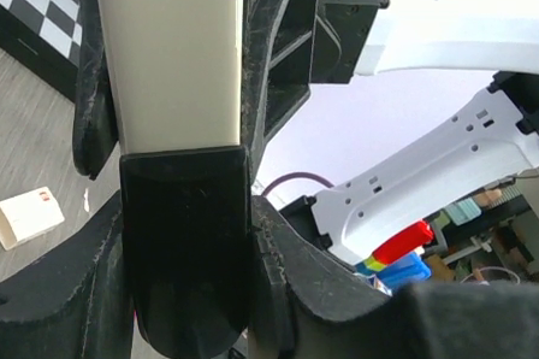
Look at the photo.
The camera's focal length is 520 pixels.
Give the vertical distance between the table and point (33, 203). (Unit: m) It's 0.017 m up.
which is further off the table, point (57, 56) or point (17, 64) Point (57, 56) is higher.
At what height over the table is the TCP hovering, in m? The drop is 0.221 m.
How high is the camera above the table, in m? The camera is at 0.289 m.
